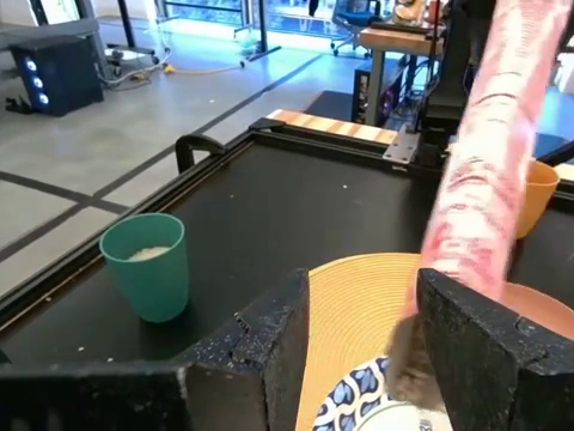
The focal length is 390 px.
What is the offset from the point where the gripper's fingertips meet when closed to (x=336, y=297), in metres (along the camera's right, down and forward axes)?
(0.038, 0.078, 0.354)

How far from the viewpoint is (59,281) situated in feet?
1.610

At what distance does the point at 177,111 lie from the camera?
3226mm

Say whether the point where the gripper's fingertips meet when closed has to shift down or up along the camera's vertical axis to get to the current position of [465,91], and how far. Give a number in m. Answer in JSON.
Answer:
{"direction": "up", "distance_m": 0.216}

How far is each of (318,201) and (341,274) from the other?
0.179 m

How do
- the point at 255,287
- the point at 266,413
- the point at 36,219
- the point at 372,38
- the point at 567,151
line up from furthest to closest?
the point at 36,219 → the point at 372,38 → the point at 567,151 → the point at 255,287 → the point at 266,413

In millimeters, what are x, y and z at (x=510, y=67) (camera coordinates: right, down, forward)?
(92, -61, 150)

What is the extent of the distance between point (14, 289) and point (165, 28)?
224.06 inches

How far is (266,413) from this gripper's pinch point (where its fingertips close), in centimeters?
5.4

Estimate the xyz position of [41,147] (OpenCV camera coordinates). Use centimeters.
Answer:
(-159.8, -44.2, 271.1)

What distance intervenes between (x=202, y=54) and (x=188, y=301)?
4.681 metres

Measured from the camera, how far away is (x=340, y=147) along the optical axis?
779 millimetres

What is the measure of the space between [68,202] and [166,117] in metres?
1.186

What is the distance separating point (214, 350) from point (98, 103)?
3.761 metres

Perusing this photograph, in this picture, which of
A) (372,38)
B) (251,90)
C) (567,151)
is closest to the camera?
(567,151)

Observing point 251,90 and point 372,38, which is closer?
point 372,38

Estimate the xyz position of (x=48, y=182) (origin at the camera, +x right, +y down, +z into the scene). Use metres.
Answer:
(-1.346, -0.186, 2.348)

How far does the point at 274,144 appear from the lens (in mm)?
810

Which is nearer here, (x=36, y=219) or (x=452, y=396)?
(x=452, y=396)

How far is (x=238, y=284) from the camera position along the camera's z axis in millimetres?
491

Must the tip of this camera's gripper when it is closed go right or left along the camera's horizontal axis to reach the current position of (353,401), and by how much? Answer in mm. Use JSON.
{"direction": "right", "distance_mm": 35}

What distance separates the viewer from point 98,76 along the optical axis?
132.60 inches

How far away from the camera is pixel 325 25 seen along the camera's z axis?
4676 millimetres

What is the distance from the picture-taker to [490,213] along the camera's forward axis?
125mm

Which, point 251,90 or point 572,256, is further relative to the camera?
point 251,90

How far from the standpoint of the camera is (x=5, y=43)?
2989mm

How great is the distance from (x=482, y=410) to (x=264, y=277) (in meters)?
0.439
